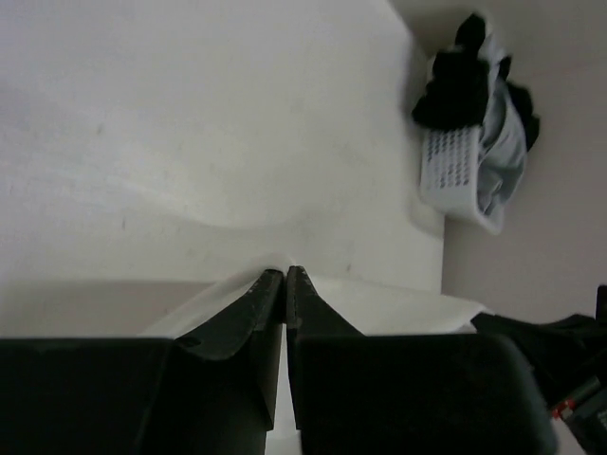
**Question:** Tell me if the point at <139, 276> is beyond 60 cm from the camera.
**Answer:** No

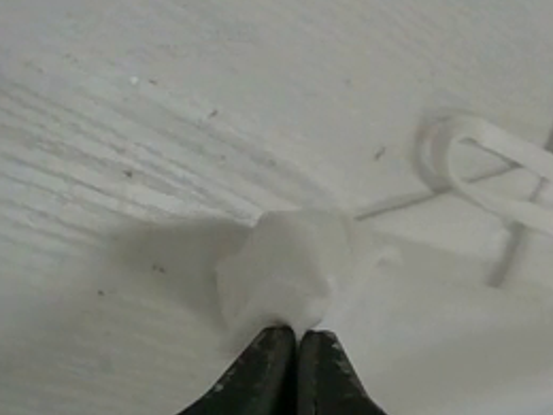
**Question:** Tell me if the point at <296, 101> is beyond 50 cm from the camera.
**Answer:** No

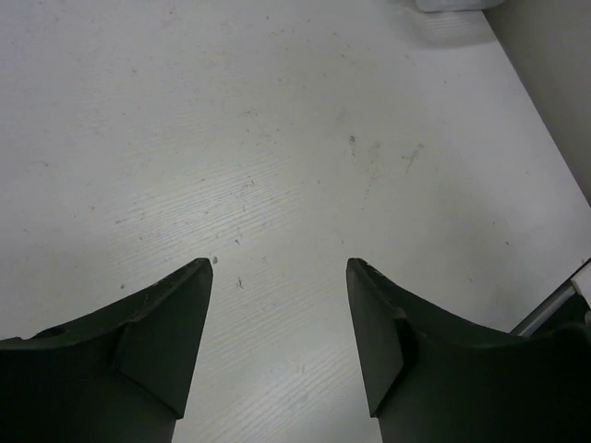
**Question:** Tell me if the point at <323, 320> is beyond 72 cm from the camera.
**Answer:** No

